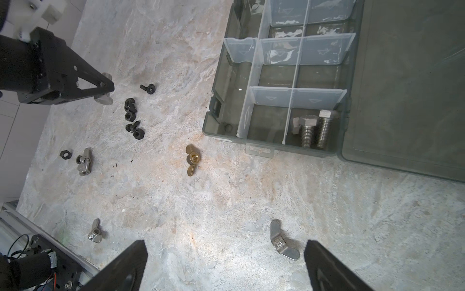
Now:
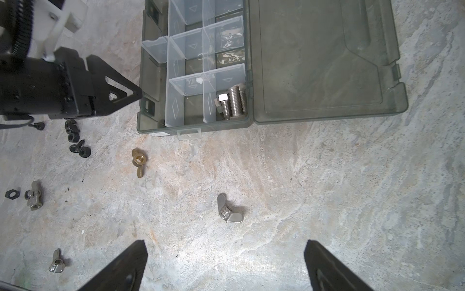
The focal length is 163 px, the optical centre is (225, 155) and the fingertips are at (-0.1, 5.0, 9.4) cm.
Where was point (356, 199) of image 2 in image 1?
[448, 281]
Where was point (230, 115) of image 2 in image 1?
[311, 141]
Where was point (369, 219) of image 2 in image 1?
out of view
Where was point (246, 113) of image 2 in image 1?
[325, 142]
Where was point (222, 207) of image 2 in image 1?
[277, 236]
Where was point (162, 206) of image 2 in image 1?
[207, 211]
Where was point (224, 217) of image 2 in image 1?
[277, 248]
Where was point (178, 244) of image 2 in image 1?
[217, 255]
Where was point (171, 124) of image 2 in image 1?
[241, 134]
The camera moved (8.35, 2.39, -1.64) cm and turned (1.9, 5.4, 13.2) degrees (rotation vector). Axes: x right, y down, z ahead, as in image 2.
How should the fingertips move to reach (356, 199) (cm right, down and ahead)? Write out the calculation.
Match in image 1: (448, 281)
Lens distortion: small
Without the rotation = (448, 281) rotated by (-1.9, -5.4, -13.2) degrees = (432, 226)
Disparity in x = 432 - 356 = 76 px
Pixels from centre = 432 - 225 = 207 px
Depth = (focal length * move right - pixels from centre * move ahead) / disparity = (163 * 8.35 - 207 * (-1.64)) / 76 = (1361.05 - (-339.48)) / 76 = 1700.53 / 76 = 22.4 cm
Right of the camera ≈ 18.2 cm
Down from the camera ≈ 5.7 cm
From the fingertips = (right, down, depth) - fingertips = (18.2, 5.7, 22.4) - (-0.1, 5.0, 9.4) = (18.3, 0.7, 13.0) cm
Between the fingers? no
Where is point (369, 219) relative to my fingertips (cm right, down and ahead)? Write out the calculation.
Match in image 1: out of view, so can't triangulate
Estimated depth ≈ 21.9 cm
Right of the camera ≈ 19.5 cm
Down from the camera ≈ 8.1 cm
From the fingertips = (right, down, depth) - fingertips = (19.5, 8.1, 21.9) - (-0.1, 5.0, 9.4) = (19.6, 3.1, 12.5) cm
Between the fingers? no
